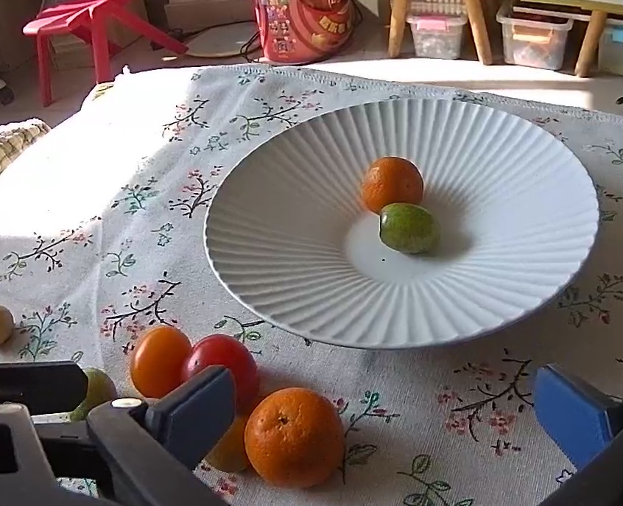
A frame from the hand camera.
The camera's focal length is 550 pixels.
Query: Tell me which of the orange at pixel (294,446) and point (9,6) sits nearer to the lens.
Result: the orange at pixel (294,446)
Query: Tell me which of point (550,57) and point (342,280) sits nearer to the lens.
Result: point (342,280)
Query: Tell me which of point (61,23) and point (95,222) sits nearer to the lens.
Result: point (95,222)
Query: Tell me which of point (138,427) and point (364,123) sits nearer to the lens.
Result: point (138,427)
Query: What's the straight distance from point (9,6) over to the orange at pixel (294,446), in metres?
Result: about 2.16 metres
